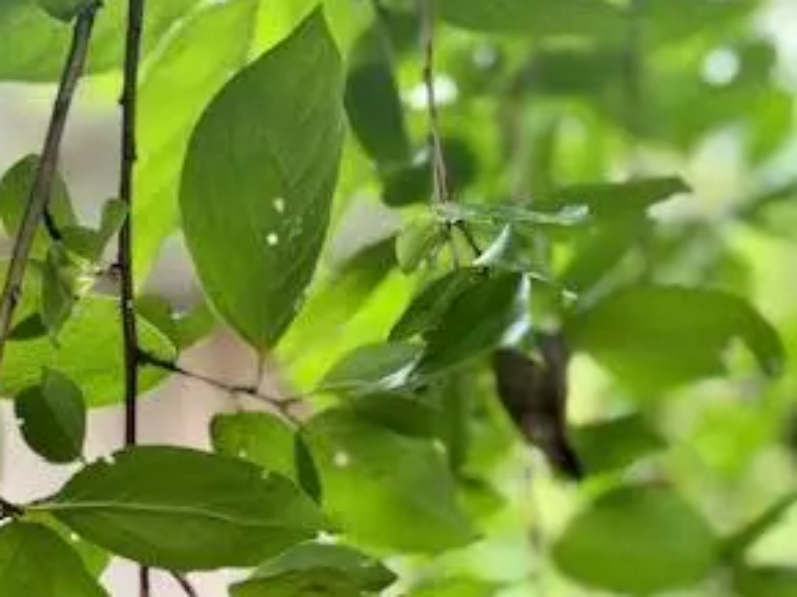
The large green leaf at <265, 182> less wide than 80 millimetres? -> Yes
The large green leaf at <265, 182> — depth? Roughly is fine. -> 767 millimetres
